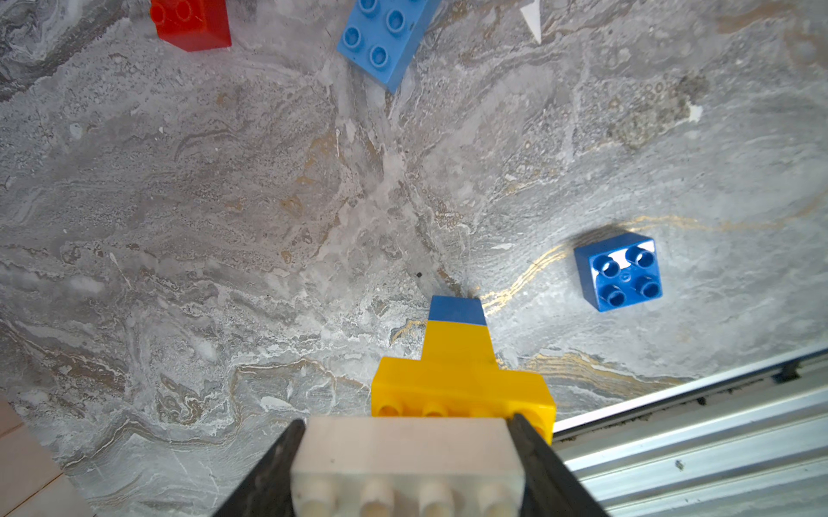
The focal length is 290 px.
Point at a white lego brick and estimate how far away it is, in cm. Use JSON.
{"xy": [372, 467], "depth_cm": 6.8}
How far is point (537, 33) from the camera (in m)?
0.15
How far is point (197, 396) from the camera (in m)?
0.25
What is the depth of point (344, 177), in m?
0.18
